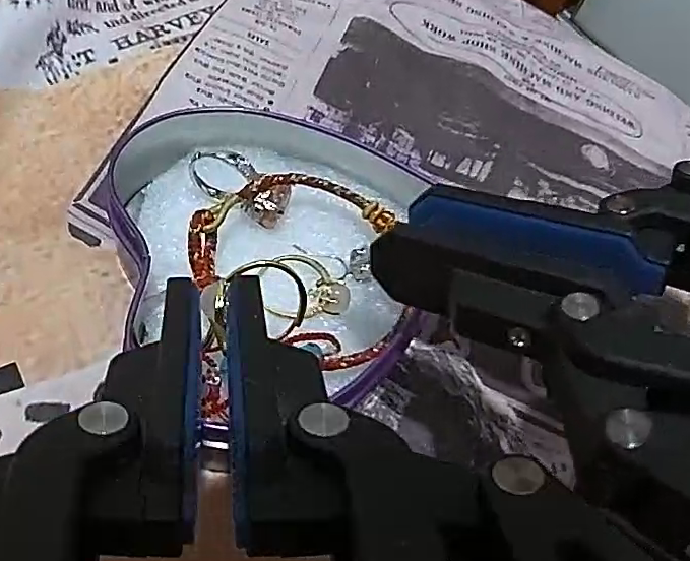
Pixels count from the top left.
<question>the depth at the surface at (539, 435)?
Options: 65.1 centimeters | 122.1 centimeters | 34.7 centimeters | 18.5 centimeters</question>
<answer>18.5 centimeters</answer>
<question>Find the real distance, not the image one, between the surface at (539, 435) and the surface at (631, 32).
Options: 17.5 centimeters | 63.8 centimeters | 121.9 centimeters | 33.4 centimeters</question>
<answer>121.9 centimeters</answer>
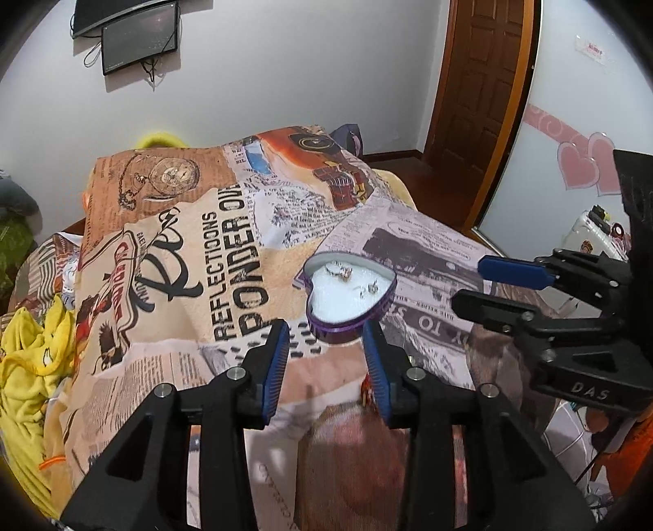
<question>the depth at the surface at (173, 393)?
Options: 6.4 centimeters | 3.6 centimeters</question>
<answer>6.4 centimeters</answer>
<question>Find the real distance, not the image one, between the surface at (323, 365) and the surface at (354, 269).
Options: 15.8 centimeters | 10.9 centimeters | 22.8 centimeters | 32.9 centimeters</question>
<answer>10.9 centimeters</answer>
